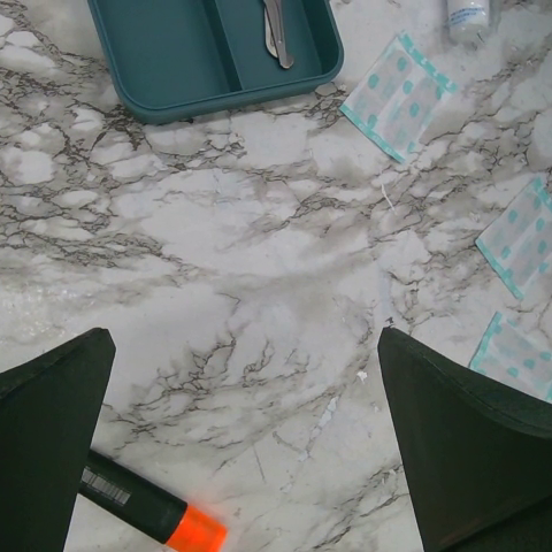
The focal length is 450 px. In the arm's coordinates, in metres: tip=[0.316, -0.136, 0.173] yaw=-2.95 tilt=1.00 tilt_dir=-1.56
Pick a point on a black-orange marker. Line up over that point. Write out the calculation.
Black-orange marker: pixel (166, 518)
Going straight down, the gripper lands at: (191, 332)
Gap right in the image ≈ -0.015 m
Gap up in the image ≈ -0.114 m
Image right, in the arm's axes = (cos(yaw), sin(yaw)) = (cos(-2.95), sin(-2.95)) = (-0.982, -0.190)
Image up, in the arm's axes = (-sin(yaw), cos(yaw)) = (0.190, -0.982)
Move = gap right * image right + gap up * image up = -0.015 * (-0.982, -0.190) + (-0.114) * (0.190, -0.982) = (-0.007, 0.115) m
New position = tip + move = (0.316, -0.136) + (-0.007, 0.115) = (0.309, -0.021) m
Length of the move = sqrt((-0.007)^2 + 0.115^2) = 0.115 m
Lined up to begin with (within 0.02 m)? 0.115 >= 0.02, so no
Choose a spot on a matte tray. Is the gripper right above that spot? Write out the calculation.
Matte tray: pixel (184, 58)
Going straight down, the gripper lands at: (191, 332)
Gap right in the image ≈ -0.009 m
Gap up in the image ≈ 0.186 m
Image right, in the arm's axes = (cos(yaw), sin(yaw)) = (cos(-2.95), sin(-2.95)) = (-0.982, -0.190)
Image up, in the arm's axes = (-sin(yaw), cos(yaw)) = (0.190, -0.982)
Move = gap right * image right + gap up * image up = -0.009 * (-0.982, -0.190) + 0.186 * (0.190, -0.982) = (0.044, -0.181) m
New position = tip + move = (0.316, -0.136) + (0.044, -0.181) = (0.360, -0.317) m
Length of the move = sqrt(0.044^2 + (-0.181)^2) = 0.186 m
Lined up (within 0.02 m)? 0.186 >= 0.02, so no
